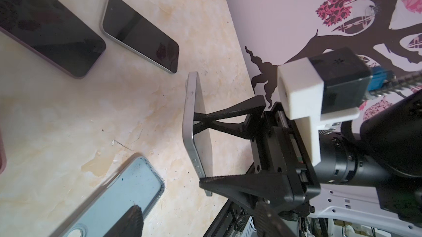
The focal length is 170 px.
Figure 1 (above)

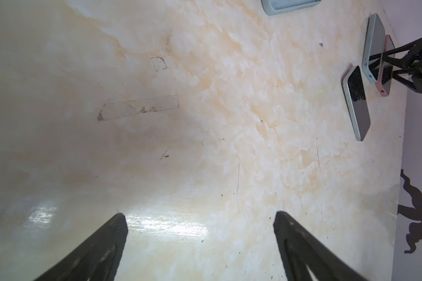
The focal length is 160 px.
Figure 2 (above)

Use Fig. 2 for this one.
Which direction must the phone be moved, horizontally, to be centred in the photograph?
left
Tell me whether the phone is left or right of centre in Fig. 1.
left
